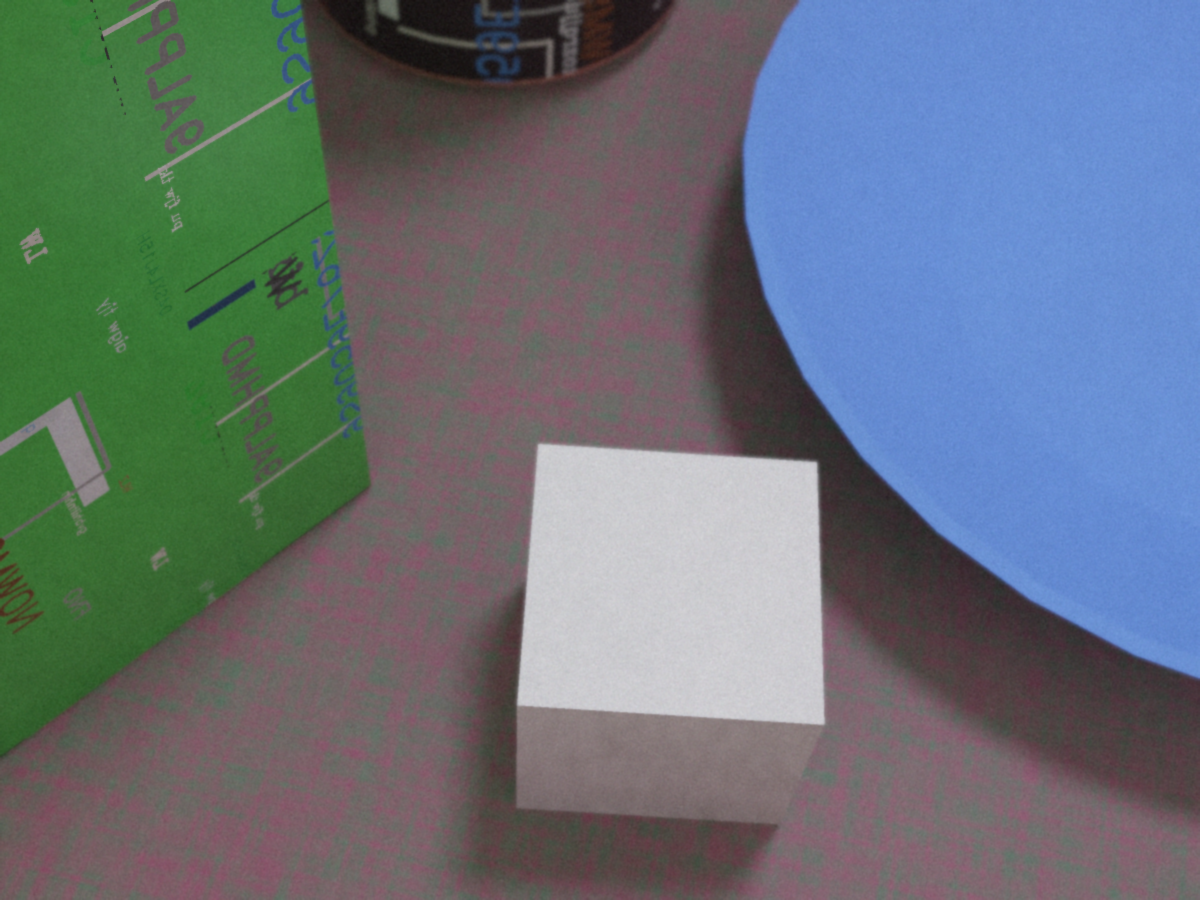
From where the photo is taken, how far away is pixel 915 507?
220 millimetres

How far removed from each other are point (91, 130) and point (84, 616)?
8.1cm

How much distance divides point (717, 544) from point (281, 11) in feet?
0.28

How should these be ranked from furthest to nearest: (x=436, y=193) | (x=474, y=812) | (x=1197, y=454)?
(x=436, y=193) > (x=1197, y=454) > (x=474, y=812)

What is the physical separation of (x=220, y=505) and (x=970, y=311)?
0.417 ft

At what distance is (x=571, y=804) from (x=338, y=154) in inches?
4.99

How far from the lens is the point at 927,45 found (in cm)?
28.3

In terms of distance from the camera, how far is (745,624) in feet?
0.64

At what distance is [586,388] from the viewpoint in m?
0.26

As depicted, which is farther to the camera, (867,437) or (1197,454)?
(1197,454)

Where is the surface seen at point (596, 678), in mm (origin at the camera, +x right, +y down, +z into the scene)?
(0, 28, 191)

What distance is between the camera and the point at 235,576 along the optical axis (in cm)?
23.3

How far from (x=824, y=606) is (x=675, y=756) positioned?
4.8cm

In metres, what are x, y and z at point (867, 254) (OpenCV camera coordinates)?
(0.044, -0.032, 0.260)

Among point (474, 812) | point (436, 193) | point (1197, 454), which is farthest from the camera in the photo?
point (436, 193)

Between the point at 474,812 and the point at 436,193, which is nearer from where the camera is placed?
the point at 474,812

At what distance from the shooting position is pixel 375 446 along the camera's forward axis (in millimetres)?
250

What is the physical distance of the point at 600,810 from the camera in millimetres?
219

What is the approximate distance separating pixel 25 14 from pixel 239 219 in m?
0.04

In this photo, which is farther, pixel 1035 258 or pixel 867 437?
pixel 1035 258

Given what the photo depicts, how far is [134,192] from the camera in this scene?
0.16 m

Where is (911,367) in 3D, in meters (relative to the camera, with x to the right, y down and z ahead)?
(0.049, -0.013, 0.249)

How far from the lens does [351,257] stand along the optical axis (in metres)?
0.27
